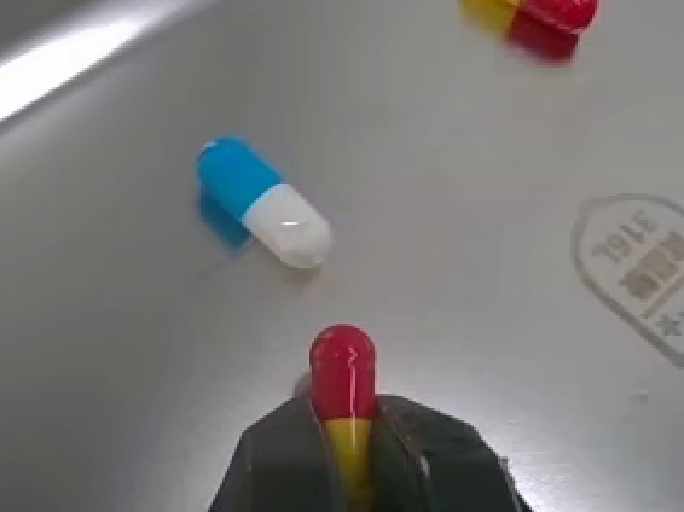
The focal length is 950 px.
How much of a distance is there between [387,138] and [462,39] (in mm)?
23

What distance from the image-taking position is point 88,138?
12.7 cm

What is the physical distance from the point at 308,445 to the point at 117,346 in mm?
35

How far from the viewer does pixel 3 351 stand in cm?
10.9

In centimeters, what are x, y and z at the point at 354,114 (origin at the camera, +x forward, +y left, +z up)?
(13.5, -0.2, 1.9)

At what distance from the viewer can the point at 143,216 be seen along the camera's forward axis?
0.121m

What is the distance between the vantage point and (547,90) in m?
0.142

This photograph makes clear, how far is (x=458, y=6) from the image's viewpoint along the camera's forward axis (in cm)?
14.9

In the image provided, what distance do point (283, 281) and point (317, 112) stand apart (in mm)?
28

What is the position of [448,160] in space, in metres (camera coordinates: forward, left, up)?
(0.133, -0.014, 0.013)

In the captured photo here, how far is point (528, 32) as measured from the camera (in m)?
0.148

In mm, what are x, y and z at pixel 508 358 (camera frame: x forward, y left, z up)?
(117, -20, -13)

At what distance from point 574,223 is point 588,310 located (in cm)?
1.3

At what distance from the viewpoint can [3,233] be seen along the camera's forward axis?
11.7 cm

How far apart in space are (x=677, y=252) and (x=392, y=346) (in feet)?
0.137

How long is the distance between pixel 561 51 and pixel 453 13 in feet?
0.056

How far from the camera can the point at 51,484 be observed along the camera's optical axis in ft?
0.331

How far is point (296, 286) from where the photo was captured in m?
0.119
